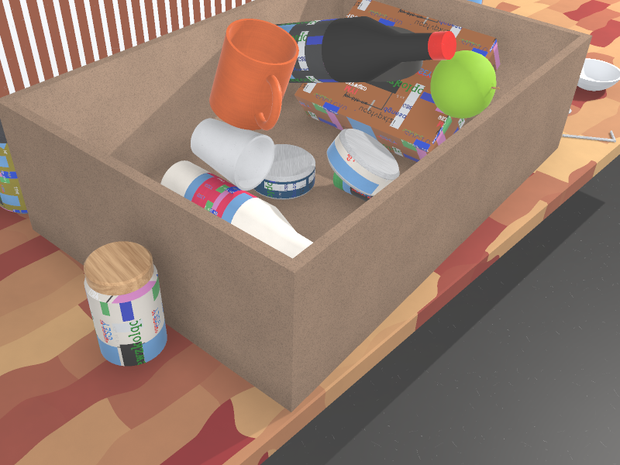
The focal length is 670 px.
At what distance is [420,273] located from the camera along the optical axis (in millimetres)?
724

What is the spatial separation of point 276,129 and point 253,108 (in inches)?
9.67

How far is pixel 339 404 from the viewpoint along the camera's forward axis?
54.02 inches

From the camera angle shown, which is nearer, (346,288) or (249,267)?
(249,267)

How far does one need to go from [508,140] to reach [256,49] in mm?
309

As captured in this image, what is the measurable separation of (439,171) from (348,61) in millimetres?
210

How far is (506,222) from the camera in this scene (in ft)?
2.730

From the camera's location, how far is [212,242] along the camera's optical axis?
0.550 meters

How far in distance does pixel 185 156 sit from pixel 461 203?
1.286 feet

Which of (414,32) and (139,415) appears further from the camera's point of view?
(414,32)

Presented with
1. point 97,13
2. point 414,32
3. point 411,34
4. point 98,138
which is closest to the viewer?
point 411,34

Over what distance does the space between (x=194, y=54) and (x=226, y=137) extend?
6.99 inches

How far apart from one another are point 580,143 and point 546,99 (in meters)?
0.196

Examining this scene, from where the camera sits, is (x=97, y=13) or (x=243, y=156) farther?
(x=97, y=13)

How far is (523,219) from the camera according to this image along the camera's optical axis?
0.838 m

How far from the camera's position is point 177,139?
0.907m

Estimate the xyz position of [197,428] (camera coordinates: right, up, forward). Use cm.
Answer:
(-9.9, -17.2, 58.8)

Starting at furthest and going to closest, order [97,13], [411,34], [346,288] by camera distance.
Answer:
[97,13] → [411,34] → [346,288]

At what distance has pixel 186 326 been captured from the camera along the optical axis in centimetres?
65.6

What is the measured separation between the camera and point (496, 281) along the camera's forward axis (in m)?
1.676

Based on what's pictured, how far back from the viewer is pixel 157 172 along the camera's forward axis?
34.98 inches

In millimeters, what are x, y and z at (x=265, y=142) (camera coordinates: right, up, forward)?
(-52, 105, 776)

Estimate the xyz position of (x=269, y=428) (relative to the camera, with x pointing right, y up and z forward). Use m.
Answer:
(-0.036, -0.172, 0.591)
